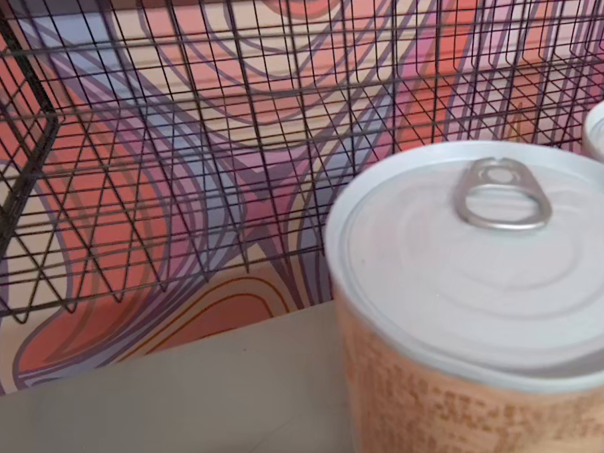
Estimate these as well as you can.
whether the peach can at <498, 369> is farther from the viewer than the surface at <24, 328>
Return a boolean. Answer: False
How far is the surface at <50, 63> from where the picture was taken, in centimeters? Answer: 30.6cm
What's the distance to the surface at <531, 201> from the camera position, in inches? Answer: 3.7in
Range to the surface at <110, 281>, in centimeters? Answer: 38.1cm
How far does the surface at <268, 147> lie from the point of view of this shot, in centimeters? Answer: 34.8cm
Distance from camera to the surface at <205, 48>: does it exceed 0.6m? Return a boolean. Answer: False
